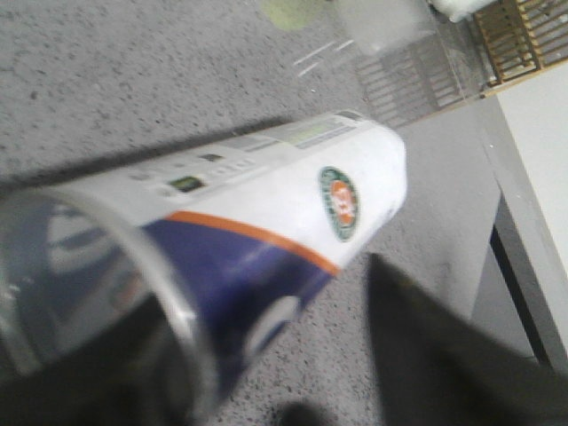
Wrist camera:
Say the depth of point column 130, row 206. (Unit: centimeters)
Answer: 10.2cm
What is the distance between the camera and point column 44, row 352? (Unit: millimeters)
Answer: 131mm
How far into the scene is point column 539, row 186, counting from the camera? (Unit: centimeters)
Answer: 121.1cm
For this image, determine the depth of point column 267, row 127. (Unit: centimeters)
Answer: 27.8cm
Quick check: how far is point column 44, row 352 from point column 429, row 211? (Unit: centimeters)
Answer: 43.5cm
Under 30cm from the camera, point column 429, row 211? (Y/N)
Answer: N
